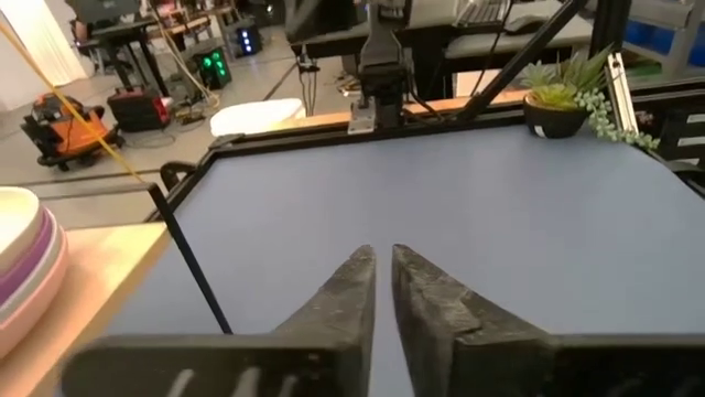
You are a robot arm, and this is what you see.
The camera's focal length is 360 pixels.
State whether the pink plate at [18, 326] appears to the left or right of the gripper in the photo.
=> left
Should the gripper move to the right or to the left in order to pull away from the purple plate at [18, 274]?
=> right
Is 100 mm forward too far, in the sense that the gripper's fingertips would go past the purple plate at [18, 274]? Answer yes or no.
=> yes
